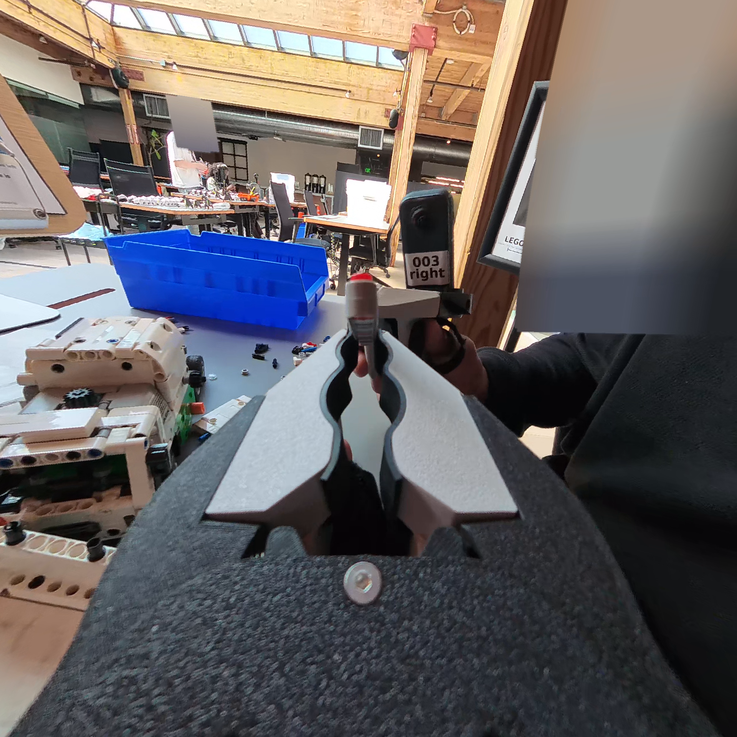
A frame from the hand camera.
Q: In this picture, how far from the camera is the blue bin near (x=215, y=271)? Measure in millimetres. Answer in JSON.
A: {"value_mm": 447}
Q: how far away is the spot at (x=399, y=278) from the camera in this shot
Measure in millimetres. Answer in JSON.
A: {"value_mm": 4335}
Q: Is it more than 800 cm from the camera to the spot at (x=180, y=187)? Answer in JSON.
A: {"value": false}
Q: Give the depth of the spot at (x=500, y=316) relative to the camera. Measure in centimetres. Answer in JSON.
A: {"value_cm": 85.4}
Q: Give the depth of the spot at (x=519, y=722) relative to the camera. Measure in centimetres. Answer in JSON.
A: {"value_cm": 3.7}
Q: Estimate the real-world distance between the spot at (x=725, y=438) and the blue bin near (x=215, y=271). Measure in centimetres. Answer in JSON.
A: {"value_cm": 53.3}
